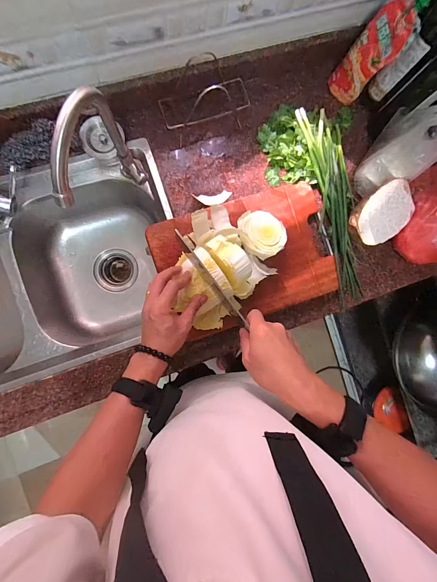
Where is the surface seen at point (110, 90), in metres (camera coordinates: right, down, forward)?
(-0.196, -0.365, 0.517)

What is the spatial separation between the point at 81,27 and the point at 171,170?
243 mm

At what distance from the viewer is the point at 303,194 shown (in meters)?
0.591

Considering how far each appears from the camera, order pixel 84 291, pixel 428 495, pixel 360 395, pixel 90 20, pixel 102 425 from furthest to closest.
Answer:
pixel 360 395 → pixel 84 291 → pixel 90 20 → pixel 102 425 → pixel 428 495

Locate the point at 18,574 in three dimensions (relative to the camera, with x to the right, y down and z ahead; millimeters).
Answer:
(-162, 230, 231)

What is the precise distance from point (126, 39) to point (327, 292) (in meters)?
0.565

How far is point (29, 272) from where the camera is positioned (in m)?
0.652

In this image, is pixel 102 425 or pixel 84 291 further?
pixel 84 291

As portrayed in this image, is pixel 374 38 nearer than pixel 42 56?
No

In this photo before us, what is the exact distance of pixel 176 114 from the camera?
581mm

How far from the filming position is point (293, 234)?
0.587m

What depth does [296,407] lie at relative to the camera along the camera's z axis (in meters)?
0.330

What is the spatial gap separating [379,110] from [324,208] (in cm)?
24.0

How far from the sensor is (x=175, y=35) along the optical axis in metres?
0.468

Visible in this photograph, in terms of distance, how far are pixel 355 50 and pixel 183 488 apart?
0.779 m

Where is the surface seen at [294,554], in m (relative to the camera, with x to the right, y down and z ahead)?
(0.047, 0.163, 0.175)

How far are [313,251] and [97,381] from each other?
506 millimetres

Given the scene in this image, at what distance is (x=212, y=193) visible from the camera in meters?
0.596

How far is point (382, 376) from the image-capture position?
4.272ft

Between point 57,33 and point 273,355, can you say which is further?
point 57,33

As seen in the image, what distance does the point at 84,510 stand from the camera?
0.313m

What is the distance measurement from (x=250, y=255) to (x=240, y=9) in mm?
400

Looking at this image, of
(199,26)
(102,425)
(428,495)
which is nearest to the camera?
(428,495)
